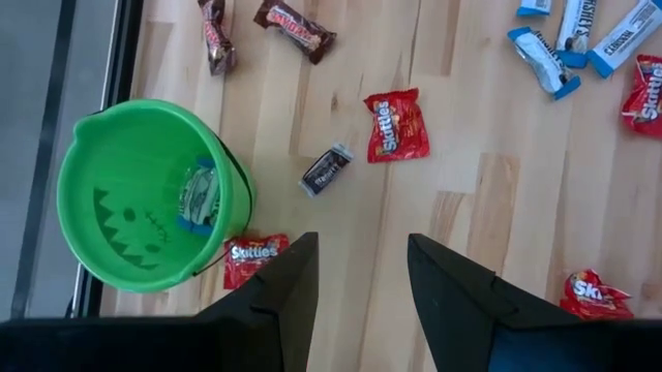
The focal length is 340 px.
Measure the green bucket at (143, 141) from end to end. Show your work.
Actual size ≈ 16.9 cm
Edge pixels: (77, 123), (208, 262)
Apparent size = √((208 - 77)² + (262 - 123)²) = 191 px
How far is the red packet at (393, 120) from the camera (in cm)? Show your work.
Actual size ≈ 7.5 cm
Edge pixels: (389, 93), (399, 159)
Apparent size = √((399 - 389)² + (159 - 93)²) = 67 px
Depth = focal length × actual size / apparent size = 340 × 7.5 / 67 = 38.1 cm
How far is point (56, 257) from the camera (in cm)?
142.9
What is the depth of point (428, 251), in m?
0.090
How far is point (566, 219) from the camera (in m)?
0.356
